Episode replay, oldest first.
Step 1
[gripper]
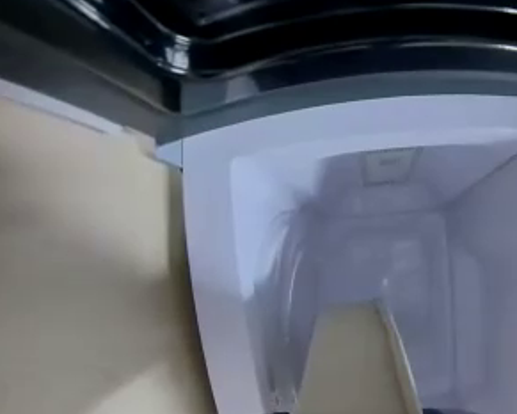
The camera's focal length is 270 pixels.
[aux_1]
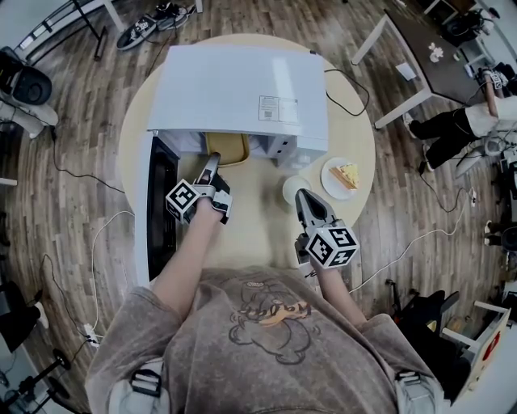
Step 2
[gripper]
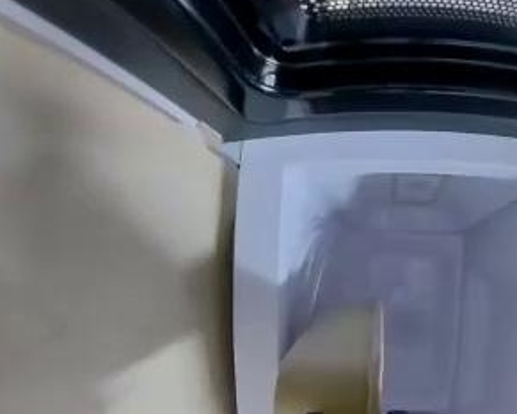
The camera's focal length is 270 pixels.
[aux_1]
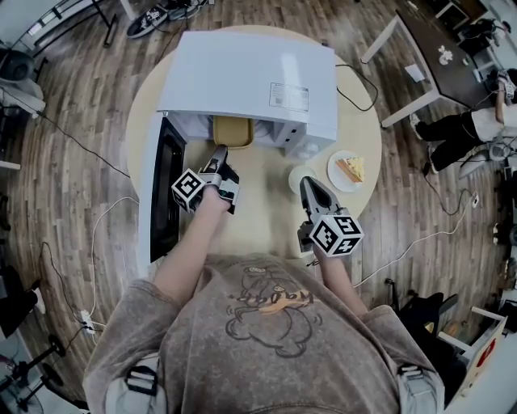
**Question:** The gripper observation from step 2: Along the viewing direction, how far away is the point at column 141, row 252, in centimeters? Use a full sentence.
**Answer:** The depth of the point at column 141, row 252 is 13.1 centimetres.

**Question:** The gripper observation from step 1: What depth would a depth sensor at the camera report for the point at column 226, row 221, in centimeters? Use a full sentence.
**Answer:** Along the camera's viewing axis, the point at column 226, row 221 is 14.9 centimetres out.

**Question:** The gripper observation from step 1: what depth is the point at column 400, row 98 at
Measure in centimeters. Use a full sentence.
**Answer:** The camera is separated from the point at column 400, row 98 by 11.6 centimetres.

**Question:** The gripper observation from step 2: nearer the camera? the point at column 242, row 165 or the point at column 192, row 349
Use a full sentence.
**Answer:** Of the point at column 242, row 165 and the point at column 192, row 349, nearest the camera position is the point at column 192, row 349.

